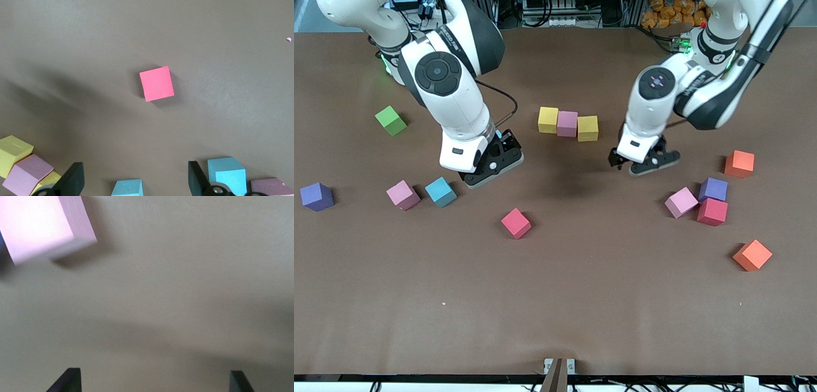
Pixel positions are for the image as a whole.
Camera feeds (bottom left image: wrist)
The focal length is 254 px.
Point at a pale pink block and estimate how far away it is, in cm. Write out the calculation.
Position in the image: (40, 216)
Edges: (1, 234), (82, 201)
Size in pixels = √((82 − 1)² + (234 − 201)²) = 87 px
Real size ≈ 8.2 cm
Distance = focal length × real size ÷ size in pixels = 254 × 8.2 ÷ 87 = 23.9 cm
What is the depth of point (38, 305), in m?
0.296
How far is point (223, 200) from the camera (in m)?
0.261
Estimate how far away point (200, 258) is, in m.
0.272
